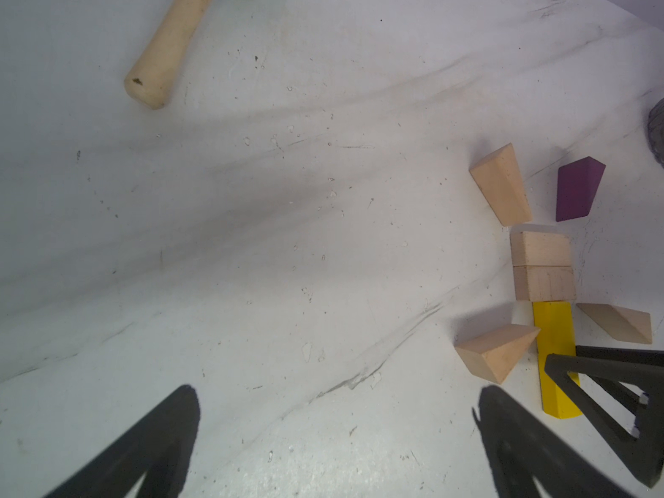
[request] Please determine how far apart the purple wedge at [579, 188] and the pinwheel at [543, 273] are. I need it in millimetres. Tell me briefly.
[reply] About 93 mm.
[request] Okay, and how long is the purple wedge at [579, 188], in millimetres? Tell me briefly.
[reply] Estimated 57 mm.
